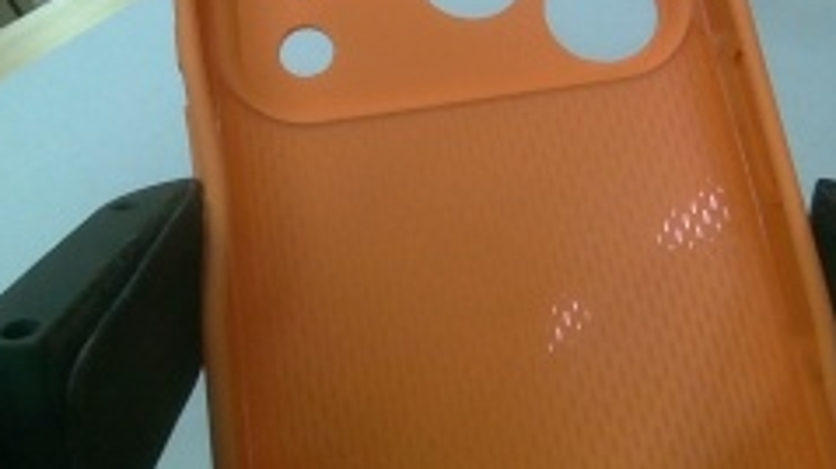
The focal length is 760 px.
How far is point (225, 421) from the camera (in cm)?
8.3
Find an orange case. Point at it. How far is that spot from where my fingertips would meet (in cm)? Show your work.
Where the fingertips would meet: pixel (496, 225), depth ~ 11.4 cm
Orange case: pixel (529, 411), depth ~ 8.7 cm
Forward = object depth - fingertip depth = 8.7 - 11.4 = -2.7 cm
Right of the fingertips ~ 0.2 cm
Down from the fingertips ~ 2.0 cm
Distance = sqrt(forward**2 + right**2 + down**2) = sqrt((-2.7)**2 + 0.2**2 + 2.0**2) = 3.4 cm
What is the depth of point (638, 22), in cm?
29.7
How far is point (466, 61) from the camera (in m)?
0.099
